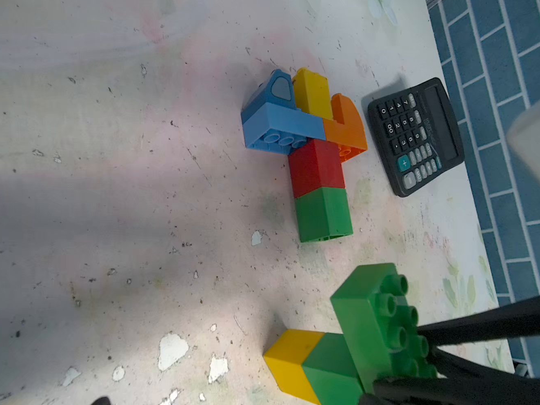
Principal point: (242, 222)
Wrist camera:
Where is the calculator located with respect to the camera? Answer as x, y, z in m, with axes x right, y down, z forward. 0.234, -0.145, 0.357
